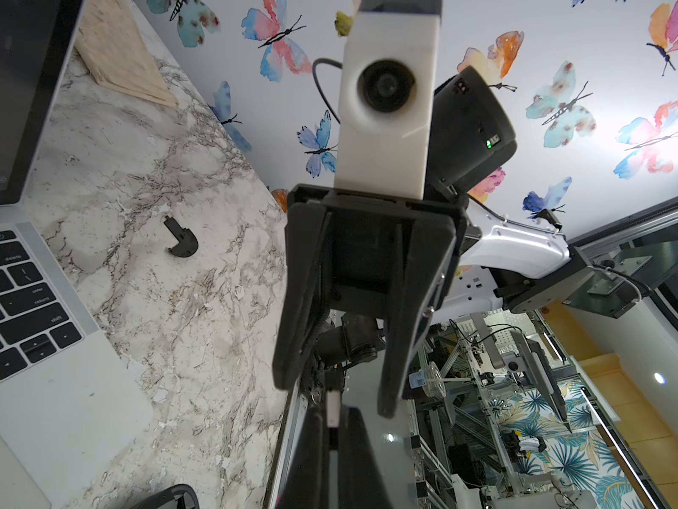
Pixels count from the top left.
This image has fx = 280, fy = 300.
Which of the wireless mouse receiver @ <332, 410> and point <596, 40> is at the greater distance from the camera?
point <596, 40>
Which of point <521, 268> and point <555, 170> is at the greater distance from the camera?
point <555, 170>
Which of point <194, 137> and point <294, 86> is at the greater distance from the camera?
point <294, 86>
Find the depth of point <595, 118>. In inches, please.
roughly 23.8 inches
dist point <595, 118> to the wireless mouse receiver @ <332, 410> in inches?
roughly 31.4 inches
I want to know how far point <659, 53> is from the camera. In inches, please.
roughly 21.6 inches
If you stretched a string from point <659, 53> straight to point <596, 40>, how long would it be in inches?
roughly 4.6 inches
